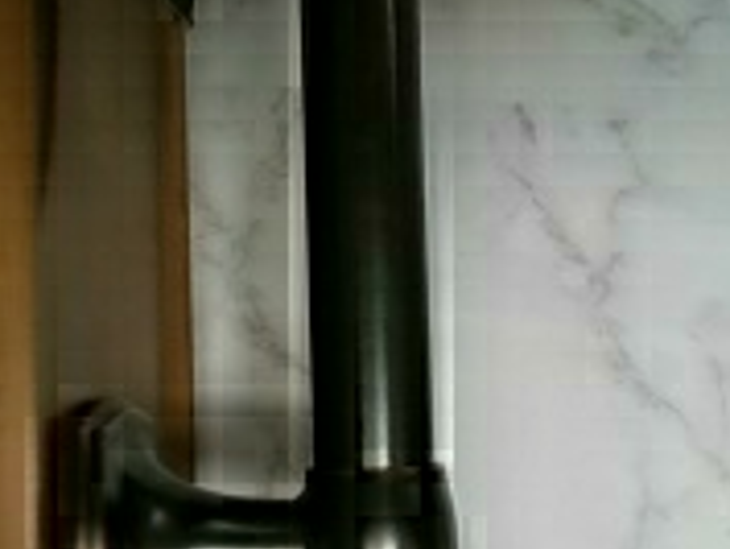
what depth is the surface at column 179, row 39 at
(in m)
0.298m from the camera.
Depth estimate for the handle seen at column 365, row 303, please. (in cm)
Its depth is about 21.8cm.
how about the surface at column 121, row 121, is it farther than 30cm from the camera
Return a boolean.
false
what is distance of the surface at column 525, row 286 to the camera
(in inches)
Close to 11.9in.
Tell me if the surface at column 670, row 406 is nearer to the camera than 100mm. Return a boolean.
false
